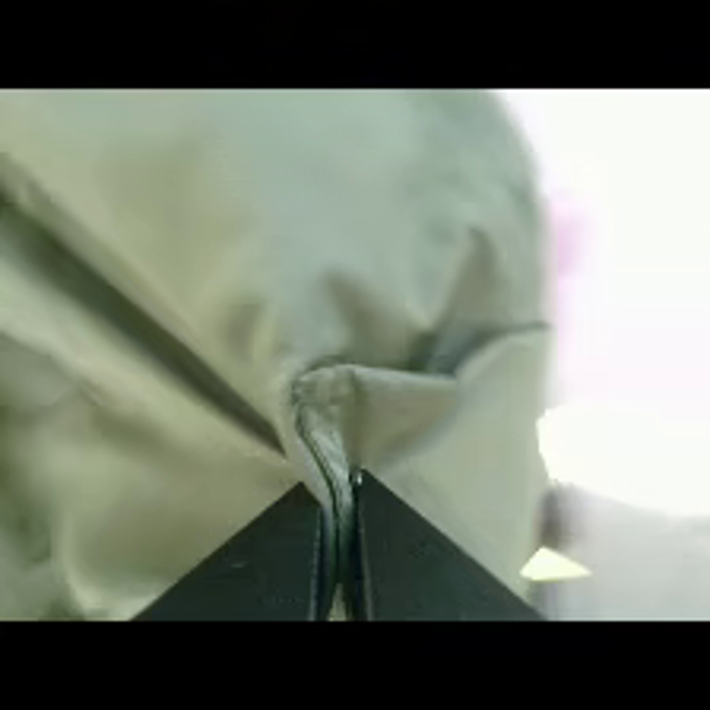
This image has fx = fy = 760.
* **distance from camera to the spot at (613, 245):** 28 centimeters
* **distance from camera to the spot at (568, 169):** 28 centimeters
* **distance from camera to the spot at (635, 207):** 28 centimeters
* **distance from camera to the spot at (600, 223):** 28 centimeters
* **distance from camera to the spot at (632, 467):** 30 centimeters
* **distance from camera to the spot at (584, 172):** 28 centimeters
